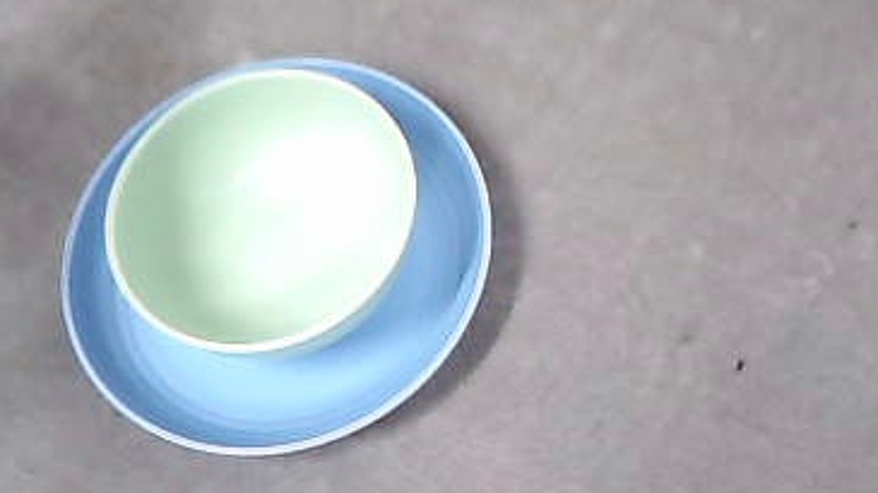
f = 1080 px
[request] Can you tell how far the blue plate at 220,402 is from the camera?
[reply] 48.0 centimetres
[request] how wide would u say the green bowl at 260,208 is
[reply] 13.5 centimetres
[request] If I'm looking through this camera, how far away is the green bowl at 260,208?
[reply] 51.4 centimetres
